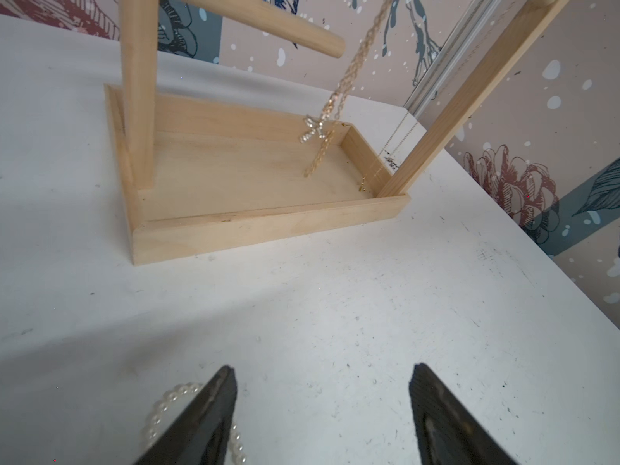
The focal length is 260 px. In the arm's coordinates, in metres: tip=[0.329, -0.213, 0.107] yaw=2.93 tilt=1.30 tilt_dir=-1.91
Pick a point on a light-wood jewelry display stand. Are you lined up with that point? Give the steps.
Light-wood jewelry display stand: at (266, 229)
Spot straight below the gripper: (253, 429)
Error right in the picture ≈ -0.020 m (measured parallel to the ground, though from here the point appears right of the landing spot)
Error up in the picture ≈ 0.130 m
Picture right, in the arm's axes = (cos(yaw), sin(yaw)) = (cos(2.93), sin(2.93)) = (-0.978, 0.210)
Picture up, in the arm's axes = (-sin(yaw), cos(yaw)) = (-0.210, -0.978)
Move = error right · picture right + error up · picture up = -0.020 · (-0.978, 0.210) + 0.130 · (-0.210, -0.978) = (-0.008, -0.131) m
Target = tip + move = (0.329, -0.213) + (-0.008, -0.131) = (0.321, -0.344) m
Length of the move = √((-0.008)² + (-0.131)²) = 0.131 m
Lined up (within 0.02 m)? 0.131 ≥ 0.02, so no
